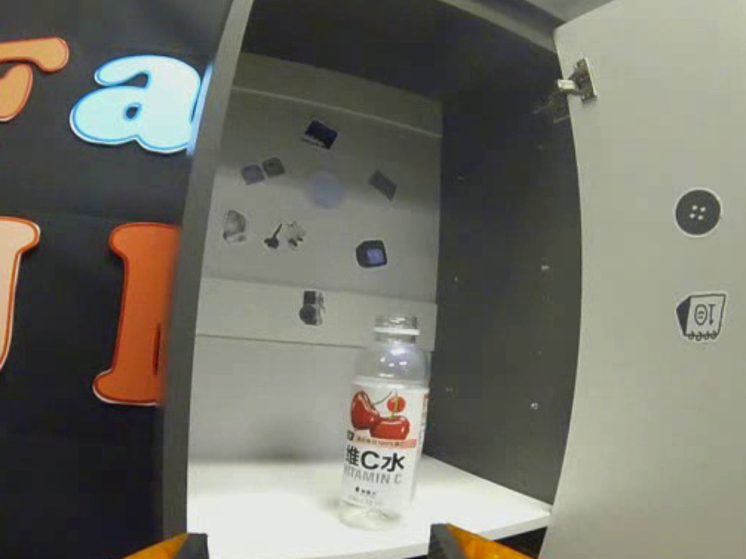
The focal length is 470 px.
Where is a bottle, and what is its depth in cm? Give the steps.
Location: (384, 429)
Endpoints: (349, 416), (424, 426)
Size in the image = √((424 - 349)² + (426 - 416)²) = 76 px
True size ≈ 6.1 cm
Depth = focal length × true size / size in the image = 470 × 6.1 / 76 = 37.7 cm
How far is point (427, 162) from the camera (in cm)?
66.4
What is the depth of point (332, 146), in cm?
61.8
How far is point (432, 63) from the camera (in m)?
0.531
